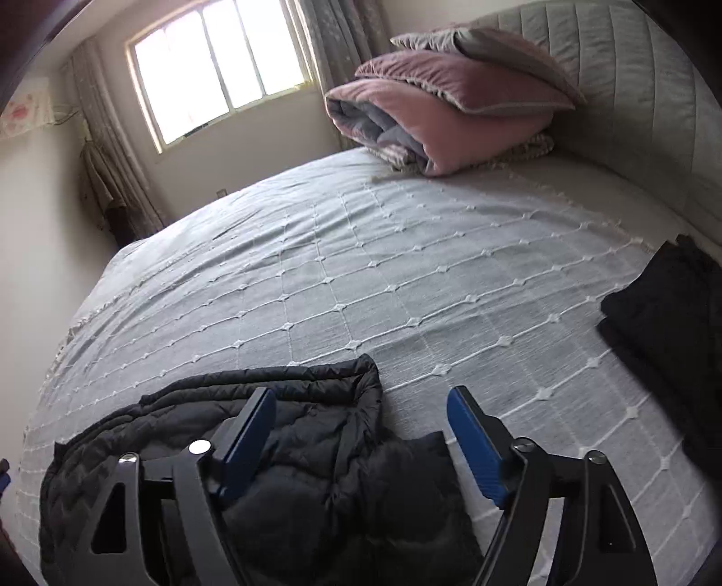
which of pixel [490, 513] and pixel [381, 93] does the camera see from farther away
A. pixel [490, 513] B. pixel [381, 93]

B.

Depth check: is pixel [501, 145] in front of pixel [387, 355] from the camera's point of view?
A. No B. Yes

A.

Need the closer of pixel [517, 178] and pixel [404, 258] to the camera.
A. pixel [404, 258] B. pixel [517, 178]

A.

